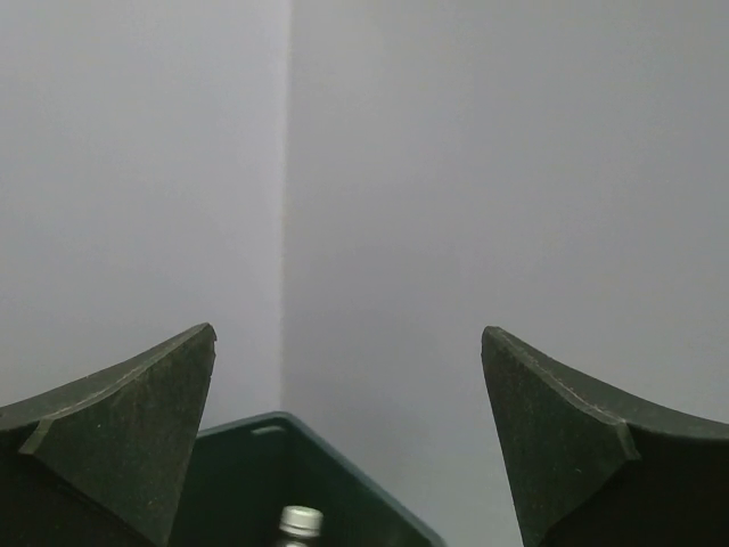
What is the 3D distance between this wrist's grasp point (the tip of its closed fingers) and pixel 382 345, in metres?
0.45

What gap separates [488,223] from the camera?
49.1cm

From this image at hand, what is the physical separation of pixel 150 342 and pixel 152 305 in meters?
0.04

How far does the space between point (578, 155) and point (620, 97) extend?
0.194ft

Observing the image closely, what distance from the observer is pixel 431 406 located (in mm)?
573

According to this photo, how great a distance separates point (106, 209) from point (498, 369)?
43.4 centimetres

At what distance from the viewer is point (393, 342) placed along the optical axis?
58.3 cm

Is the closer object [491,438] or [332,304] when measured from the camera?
[491,438]

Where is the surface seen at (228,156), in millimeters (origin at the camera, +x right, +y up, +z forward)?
(-178, 156, 566)

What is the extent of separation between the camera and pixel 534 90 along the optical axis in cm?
43.9

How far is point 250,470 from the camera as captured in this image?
0.54 meters

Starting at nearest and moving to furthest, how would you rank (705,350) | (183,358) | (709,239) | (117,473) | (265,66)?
(117,473)
(183,358)
(709,239)
(705,350)
(265,66)

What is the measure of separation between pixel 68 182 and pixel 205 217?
0.16 meters

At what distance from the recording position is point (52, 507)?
7.2cm

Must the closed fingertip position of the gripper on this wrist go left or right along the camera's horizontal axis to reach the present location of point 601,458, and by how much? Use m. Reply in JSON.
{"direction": "right", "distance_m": 0.046}

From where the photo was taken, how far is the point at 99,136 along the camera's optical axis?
0.42 meters

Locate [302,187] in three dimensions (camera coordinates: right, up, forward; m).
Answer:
(-0.091, 0.126, 0.616)

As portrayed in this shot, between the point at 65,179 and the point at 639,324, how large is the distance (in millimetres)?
561

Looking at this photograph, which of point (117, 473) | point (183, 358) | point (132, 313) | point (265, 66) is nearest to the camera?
point (117, 473)

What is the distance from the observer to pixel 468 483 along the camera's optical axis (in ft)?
1.86

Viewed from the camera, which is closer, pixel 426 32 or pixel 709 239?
pixel 709 239

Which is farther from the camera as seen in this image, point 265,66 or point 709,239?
point 265,66

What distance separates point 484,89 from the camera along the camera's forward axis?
46.4 centimetres

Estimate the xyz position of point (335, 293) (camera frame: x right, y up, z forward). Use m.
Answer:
(-0.045, -0.020, 0.616)

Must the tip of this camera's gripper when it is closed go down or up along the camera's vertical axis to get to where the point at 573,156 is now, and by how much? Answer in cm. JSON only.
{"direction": "up", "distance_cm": 13.7}

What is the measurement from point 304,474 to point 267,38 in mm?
557

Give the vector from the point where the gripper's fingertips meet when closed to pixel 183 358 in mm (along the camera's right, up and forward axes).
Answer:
(-44, -3, -26)
